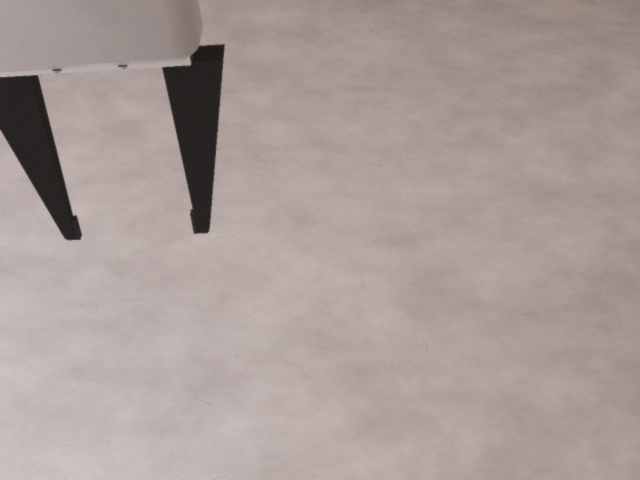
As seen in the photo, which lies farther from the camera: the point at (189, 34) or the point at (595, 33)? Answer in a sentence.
The point at (595, 33) is further away.
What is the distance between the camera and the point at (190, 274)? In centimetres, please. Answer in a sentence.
It's roughly 118.4 centimetres from the lens.
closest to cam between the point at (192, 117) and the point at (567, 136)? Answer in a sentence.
The point at (192, 117) is closer to the camera.
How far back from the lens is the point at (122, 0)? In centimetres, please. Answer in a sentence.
The depth is 71.6 centimetres.
